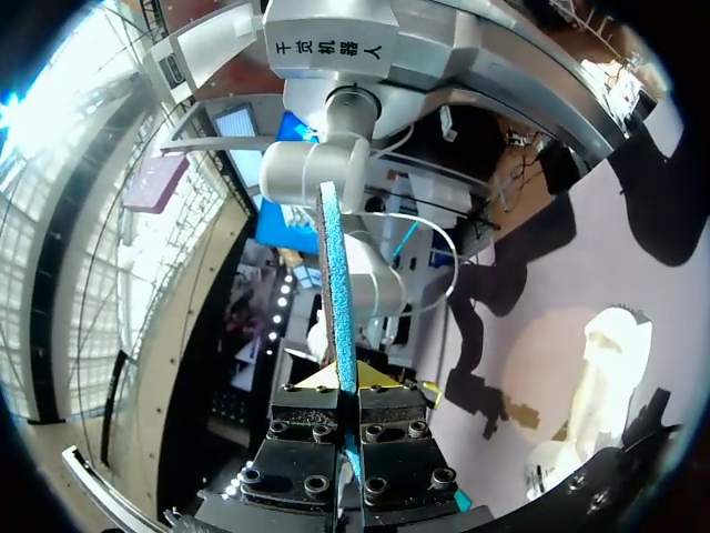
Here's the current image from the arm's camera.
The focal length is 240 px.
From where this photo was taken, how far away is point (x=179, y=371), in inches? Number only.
148.6

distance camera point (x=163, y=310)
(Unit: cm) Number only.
374.3

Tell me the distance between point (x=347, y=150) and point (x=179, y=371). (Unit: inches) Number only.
222.4

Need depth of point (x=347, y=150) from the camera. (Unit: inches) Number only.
14.0

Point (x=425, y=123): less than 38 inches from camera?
No.

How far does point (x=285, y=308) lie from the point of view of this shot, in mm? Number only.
5288

